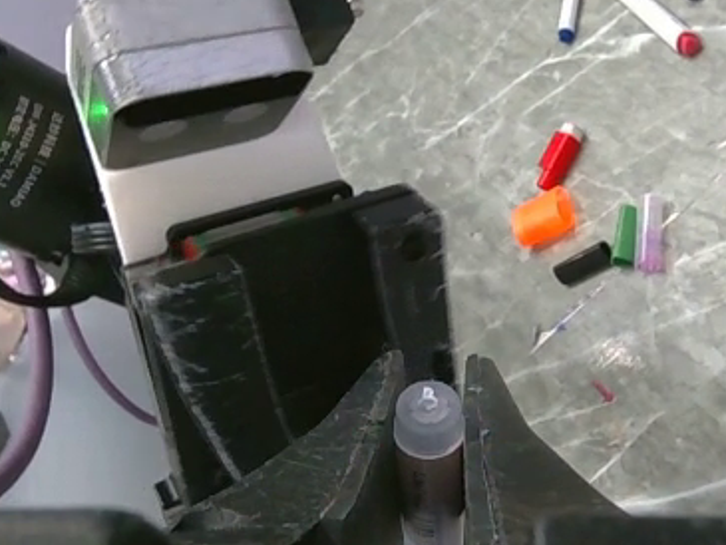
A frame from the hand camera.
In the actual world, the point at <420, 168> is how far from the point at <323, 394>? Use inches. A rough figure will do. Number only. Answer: 15
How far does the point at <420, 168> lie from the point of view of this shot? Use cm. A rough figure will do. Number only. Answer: 54
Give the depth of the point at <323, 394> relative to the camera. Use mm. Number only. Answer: 192
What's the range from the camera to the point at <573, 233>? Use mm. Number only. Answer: 418
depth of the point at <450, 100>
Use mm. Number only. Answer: 549
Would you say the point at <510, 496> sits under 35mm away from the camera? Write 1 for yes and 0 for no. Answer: 0
